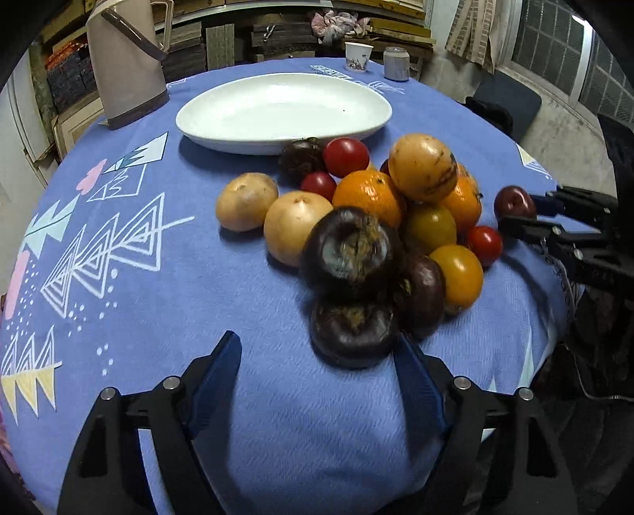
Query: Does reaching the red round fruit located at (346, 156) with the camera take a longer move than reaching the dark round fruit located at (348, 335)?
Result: yes
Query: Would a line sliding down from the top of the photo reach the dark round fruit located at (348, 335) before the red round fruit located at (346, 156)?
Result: no
